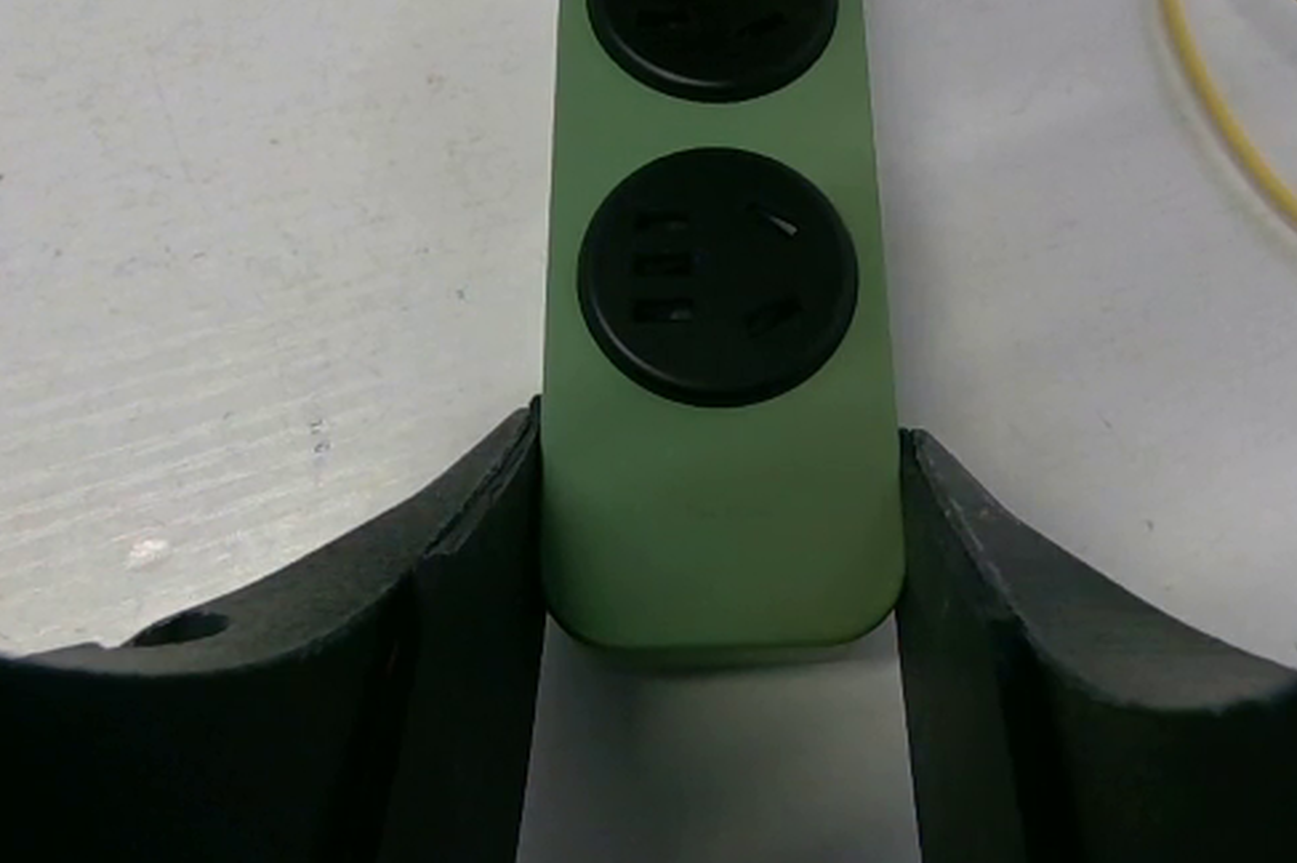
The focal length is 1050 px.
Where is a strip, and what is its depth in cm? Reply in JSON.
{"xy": [715, 531], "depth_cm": 12.5}
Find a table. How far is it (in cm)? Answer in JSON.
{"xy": [195, 158], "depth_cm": 16.8}
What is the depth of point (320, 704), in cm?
6.4
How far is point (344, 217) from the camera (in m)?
0.167
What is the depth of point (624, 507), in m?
0.126
